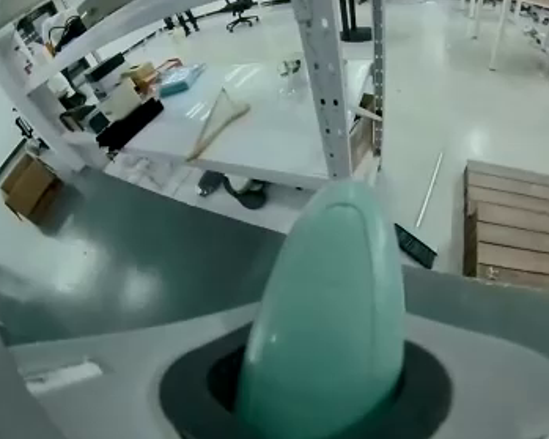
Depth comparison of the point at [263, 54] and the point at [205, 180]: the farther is the point at [263, 54].
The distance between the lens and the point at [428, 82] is 1.43 meters.
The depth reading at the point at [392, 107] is 1.40 meters.
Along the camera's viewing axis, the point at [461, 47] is 1.56 meters out.
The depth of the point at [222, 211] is 1.14 meters.
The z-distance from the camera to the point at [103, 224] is 1.17 meters.
